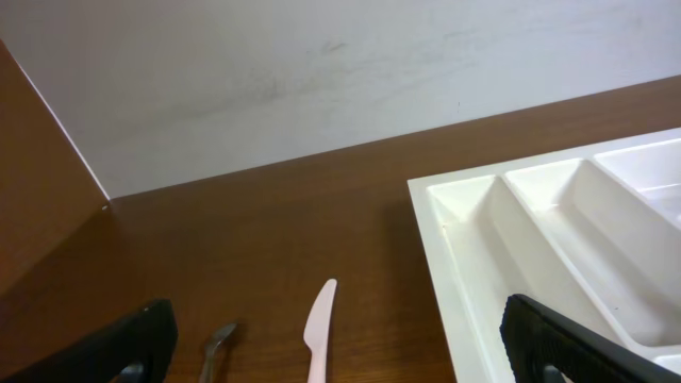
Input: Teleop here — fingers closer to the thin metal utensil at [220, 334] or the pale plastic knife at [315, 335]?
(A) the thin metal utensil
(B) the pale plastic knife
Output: B
